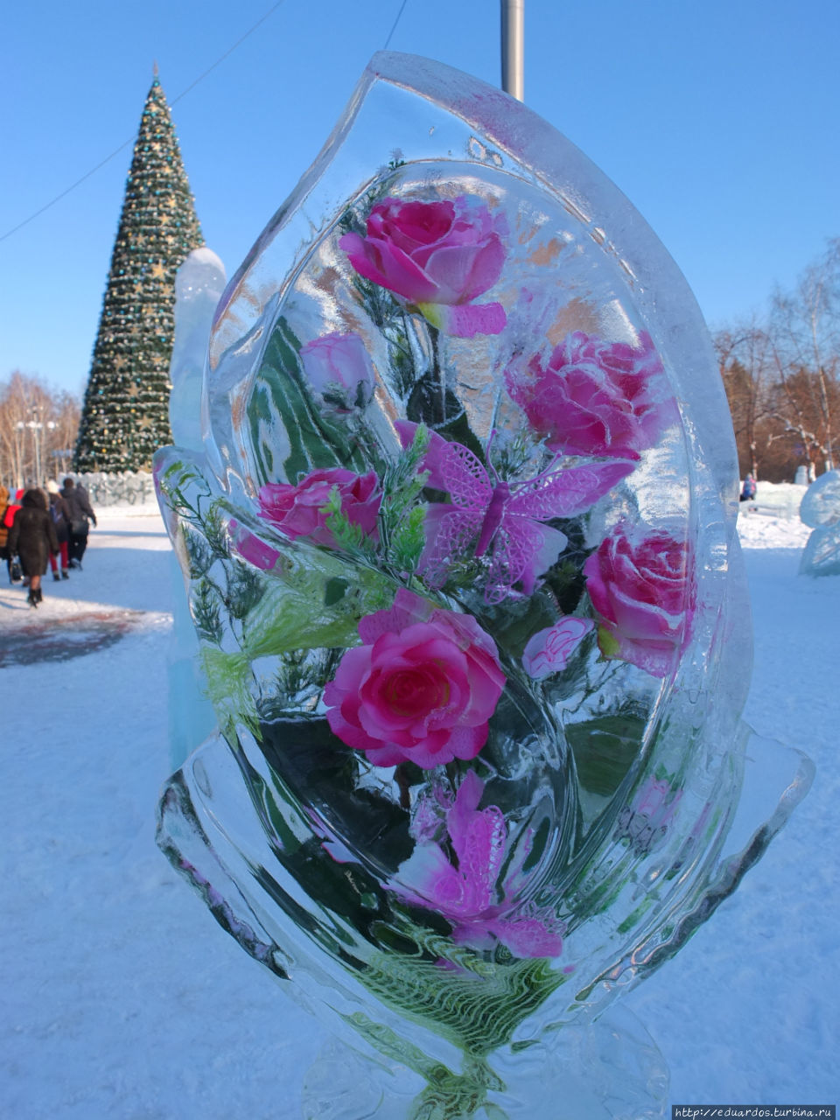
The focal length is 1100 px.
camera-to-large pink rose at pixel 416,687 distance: 63cm
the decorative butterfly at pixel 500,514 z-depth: 66cm
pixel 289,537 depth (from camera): 66cm
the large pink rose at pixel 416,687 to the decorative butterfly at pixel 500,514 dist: 12cm
